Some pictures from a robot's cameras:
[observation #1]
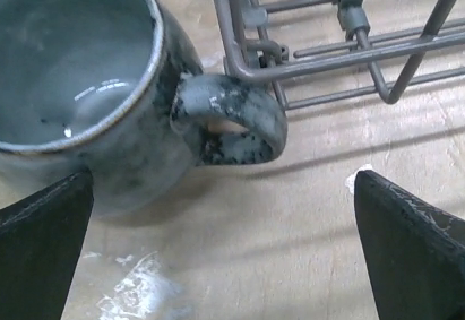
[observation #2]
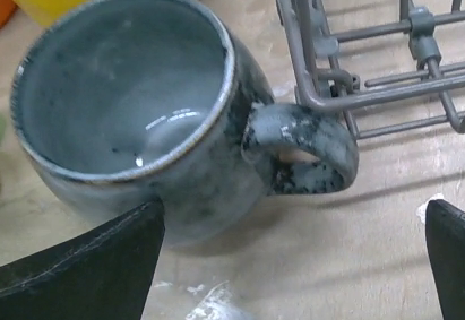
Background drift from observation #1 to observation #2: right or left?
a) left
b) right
b) right
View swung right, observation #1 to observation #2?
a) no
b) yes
a) no
